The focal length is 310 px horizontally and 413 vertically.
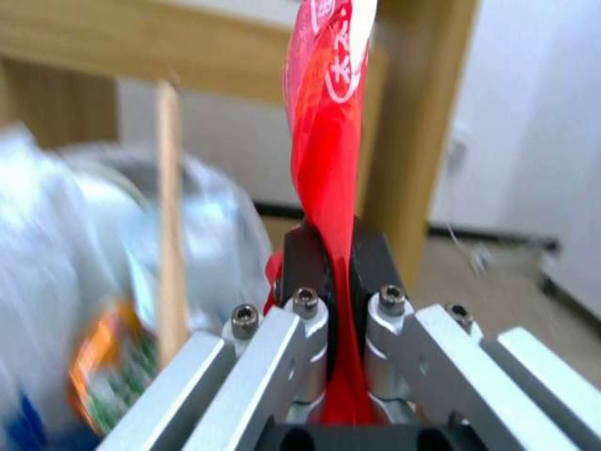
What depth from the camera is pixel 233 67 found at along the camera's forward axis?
0.46 metres

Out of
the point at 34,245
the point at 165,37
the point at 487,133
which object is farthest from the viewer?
the point at 487,133

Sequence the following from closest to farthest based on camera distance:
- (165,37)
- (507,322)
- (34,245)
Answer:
(34,245), (165,37), (507,322)

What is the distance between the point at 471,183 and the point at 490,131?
17.8cm

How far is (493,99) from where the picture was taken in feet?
4.08

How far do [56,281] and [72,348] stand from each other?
30mm

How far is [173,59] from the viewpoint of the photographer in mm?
440

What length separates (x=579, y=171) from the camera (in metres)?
1.40

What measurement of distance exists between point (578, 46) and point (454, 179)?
614mm

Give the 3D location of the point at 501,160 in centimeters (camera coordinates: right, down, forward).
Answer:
(87.7, -21.7, 132.9)

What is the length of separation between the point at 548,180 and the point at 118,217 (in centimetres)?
174.5

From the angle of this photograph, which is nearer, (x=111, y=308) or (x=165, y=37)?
(x=111, y=308)

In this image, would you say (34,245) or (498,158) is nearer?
(34,245)

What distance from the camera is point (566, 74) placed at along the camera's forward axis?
1.26 metres

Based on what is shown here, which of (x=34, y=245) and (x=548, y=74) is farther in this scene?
(x=548, y=74)

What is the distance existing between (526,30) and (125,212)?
151.2cm

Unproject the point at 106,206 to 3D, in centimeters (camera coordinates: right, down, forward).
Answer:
(-12.6, -1.0, 19.5)

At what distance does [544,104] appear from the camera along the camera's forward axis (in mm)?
1284

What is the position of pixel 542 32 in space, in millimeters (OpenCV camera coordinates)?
(952, -577, 1197)

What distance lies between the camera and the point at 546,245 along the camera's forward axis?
4.973 ft

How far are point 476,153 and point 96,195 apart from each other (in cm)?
142.8

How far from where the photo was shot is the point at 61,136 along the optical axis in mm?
527

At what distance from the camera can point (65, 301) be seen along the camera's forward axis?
164 millimetres
